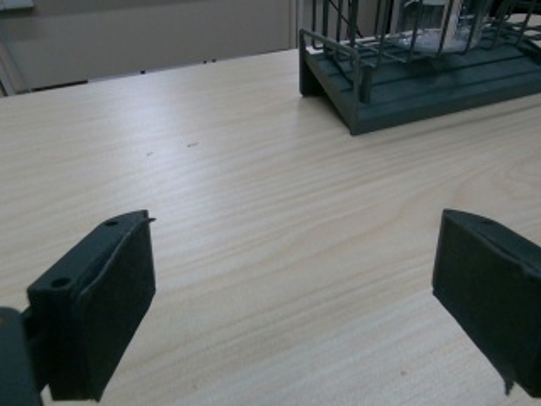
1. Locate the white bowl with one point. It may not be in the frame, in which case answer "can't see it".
can't see it
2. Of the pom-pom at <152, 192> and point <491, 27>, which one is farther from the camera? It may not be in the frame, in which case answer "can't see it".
can't see it
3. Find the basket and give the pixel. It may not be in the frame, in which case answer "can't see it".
<448, 80>
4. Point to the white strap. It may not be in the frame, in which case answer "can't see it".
can't see it
